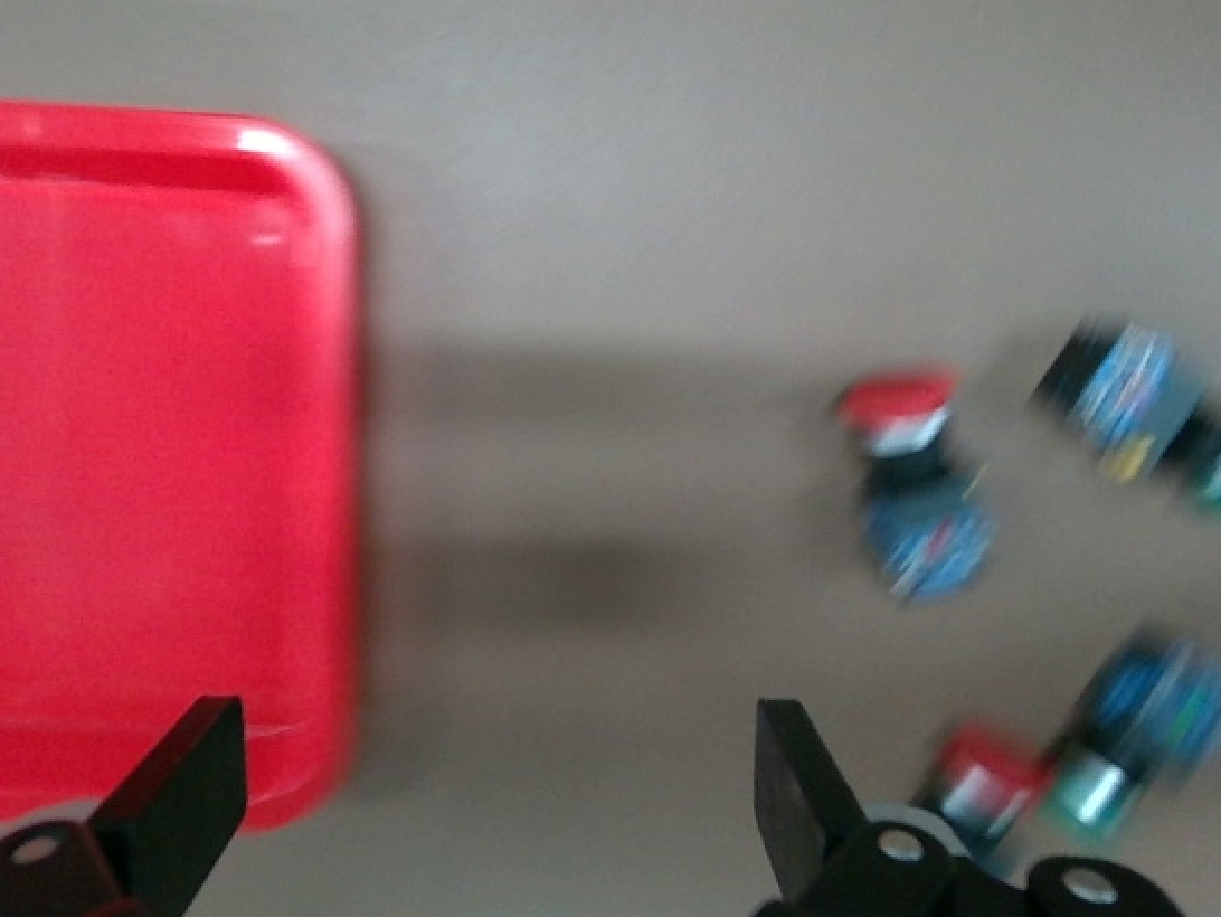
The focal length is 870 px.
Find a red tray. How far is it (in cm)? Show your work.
Pixel: (95, 303)
Endpoints: (95, 108), (95, 795)
Size in pixels = 795 - 108 = 687 px
Physical size ≈ 25.4 cm
Distance = focal length × physical size / size in pixels = 870 × 25.4 / 687 = 32.2 cm
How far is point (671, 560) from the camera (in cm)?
34.1
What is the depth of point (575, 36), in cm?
31.0
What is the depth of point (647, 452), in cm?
33.4
